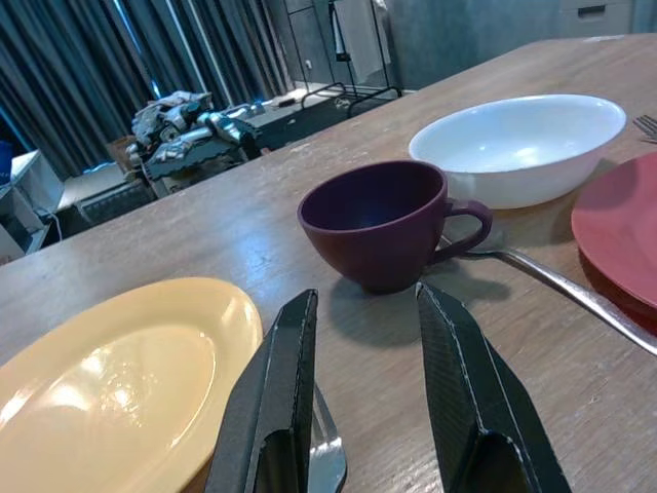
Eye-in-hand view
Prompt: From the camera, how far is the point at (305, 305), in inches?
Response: 3.7

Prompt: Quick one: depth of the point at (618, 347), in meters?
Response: 0.191

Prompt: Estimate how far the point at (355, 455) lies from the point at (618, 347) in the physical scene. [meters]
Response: 0.130

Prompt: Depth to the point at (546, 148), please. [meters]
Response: 0.365

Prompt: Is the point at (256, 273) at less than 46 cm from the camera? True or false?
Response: True.

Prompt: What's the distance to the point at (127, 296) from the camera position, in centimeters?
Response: 33.1

